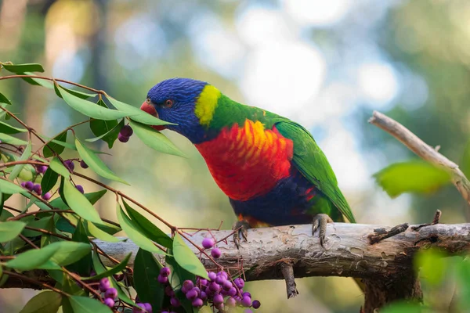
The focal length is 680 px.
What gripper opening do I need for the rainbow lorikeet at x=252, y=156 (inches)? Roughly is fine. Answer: Around 3 inches.
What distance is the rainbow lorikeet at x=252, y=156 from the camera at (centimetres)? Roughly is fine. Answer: Around 57 centimetres.
